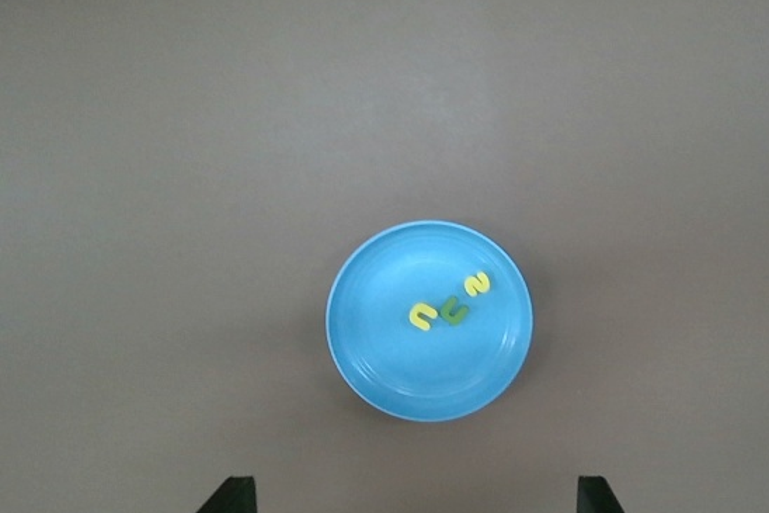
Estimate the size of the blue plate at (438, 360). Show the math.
Physical size ≈ 19.8 cm
Edge pixels: (327, 321), (532, 321)
Size in the image = 532 − 327 = 205 px
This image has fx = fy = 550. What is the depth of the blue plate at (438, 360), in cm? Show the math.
Depth = focal length × physical size / size in the image = 550 × 19.8 / 205 = 53.1 cm
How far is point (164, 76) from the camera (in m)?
0.489
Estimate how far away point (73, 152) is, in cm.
49.4
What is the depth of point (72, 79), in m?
0.484
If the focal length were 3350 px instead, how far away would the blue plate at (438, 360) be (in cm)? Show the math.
Depth = focal length × physical size / size in the image = 3350 × 19.8 / 205 = 323.6 cm
